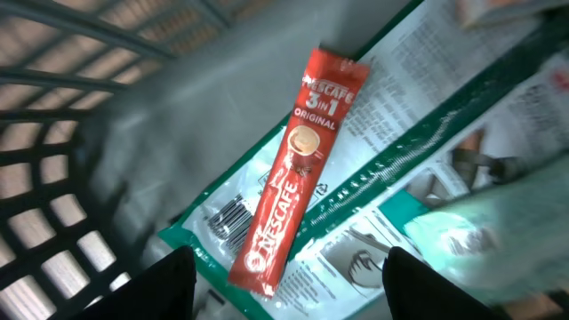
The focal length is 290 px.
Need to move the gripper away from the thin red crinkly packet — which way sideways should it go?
left
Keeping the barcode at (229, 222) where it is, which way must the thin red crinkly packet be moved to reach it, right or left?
left
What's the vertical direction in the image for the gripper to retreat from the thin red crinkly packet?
down
